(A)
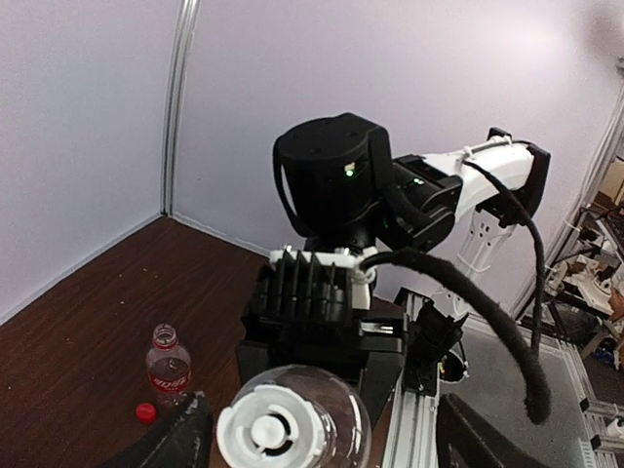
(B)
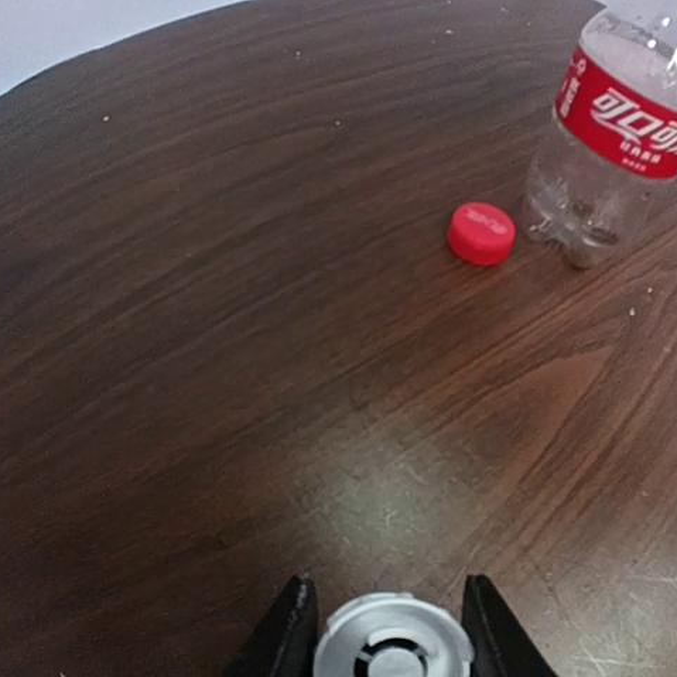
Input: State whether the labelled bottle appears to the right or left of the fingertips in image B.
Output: Right
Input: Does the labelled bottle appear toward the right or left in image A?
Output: Left
